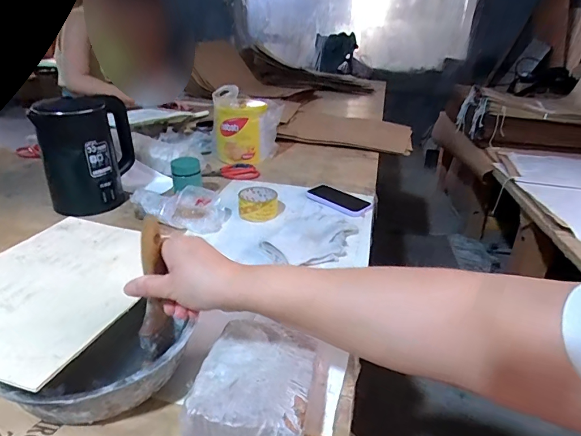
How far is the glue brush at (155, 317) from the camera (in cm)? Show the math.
Edge pixels: (156, 217), (156, 359)
Physical span across the view ≈ 14.2 cm
Span in pixels = 359 − 217 = 142 px
Focal length ≈ 390 px
Distance = focal length × physical span ÷ span in pixels = 390 × 14.2 ÷ 142 = 39.0 cm
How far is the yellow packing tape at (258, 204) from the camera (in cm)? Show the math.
Edge pixels: (238, 203), (279, 203)
Physical span across the view ≈ 9.0 cm
Span in pixels = 279 − 238 = 41 px
Distance = focal length × physical span ÷ span in pixels = 390 × 9.0 ÷ 41 = 85.6 cm
